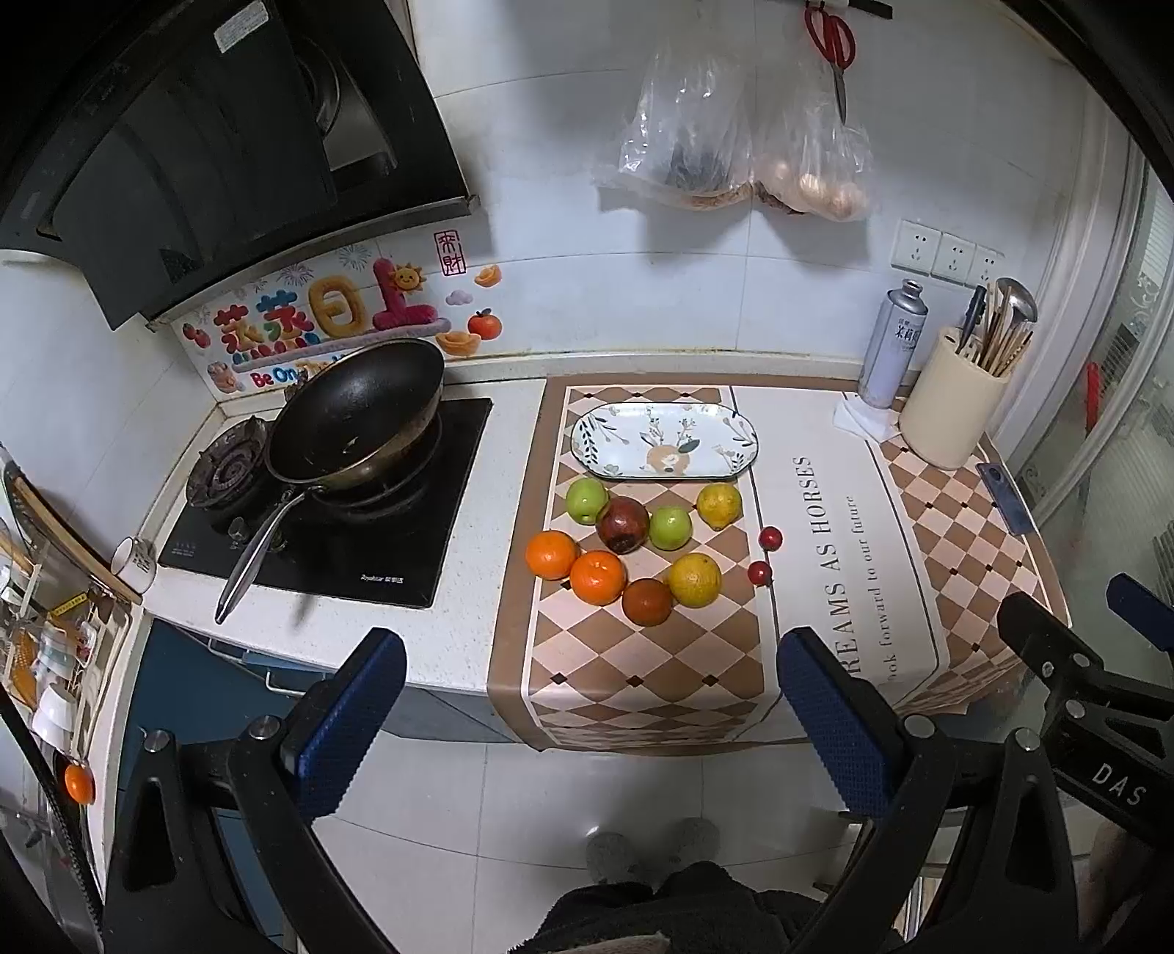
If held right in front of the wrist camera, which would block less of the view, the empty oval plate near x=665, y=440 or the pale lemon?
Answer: the pale lemon
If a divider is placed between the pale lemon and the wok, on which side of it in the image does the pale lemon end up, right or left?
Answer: right
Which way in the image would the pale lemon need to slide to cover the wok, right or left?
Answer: left
